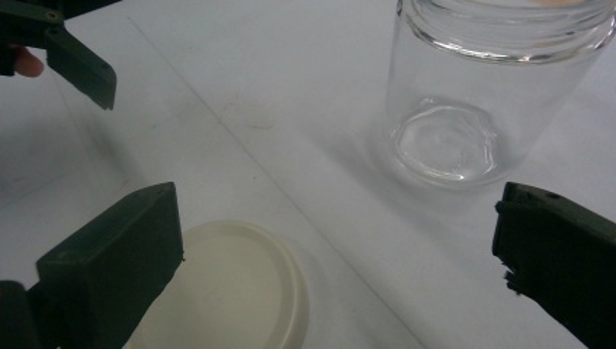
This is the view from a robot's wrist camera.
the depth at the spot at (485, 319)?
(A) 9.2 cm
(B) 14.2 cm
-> (B)
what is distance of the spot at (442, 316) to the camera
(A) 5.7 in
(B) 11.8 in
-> (A)
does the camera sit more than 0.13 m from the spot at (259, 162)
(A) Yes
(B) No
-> (A)
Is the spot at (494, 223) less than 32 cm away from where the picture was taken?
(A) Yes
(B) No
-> (A)
